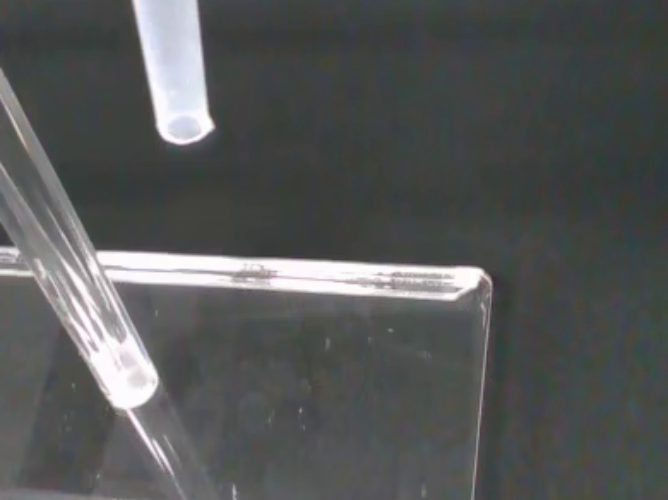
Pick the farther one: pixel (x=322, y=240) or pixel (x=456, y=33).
Pixel (x=456, y=33), by depth.
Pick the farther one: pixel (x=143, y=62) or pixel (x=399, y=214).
Pixel (x=143, y=62), by depth.
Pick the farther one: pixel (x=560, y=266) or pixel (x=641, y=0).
Pixel (x=641, y=0), by depth.
